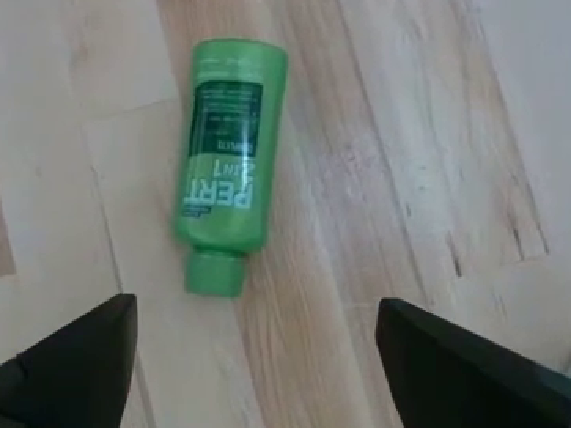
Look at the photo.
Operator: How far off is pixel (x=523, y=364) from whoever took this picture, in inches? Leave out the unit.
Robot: 3.1
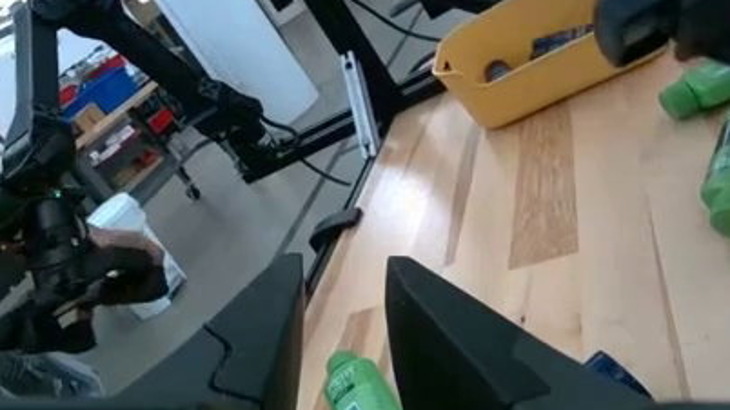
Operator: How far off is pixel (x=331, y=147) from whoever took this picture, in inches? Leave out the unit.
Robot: 36.1
